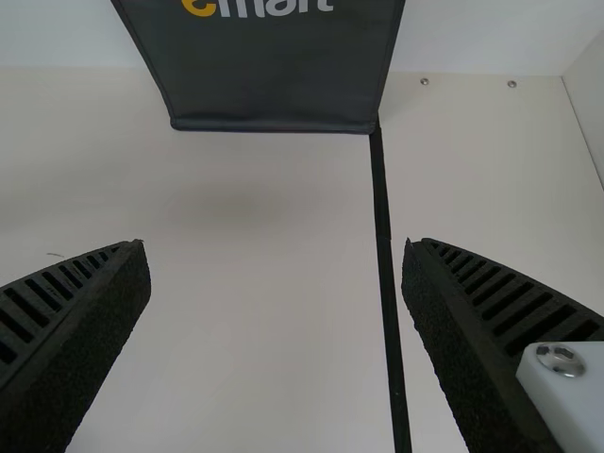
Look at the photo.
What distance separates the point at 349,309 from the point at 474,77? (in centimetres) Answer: 42.9
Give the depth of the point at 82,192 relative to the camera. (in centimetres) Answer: 49.7
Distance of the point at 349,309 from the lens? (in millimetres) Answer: 434
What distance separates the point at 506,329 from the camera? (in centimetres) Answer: 7.6
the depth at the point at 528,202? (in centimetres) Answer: 49.5
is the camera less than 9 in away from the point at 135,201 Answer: No
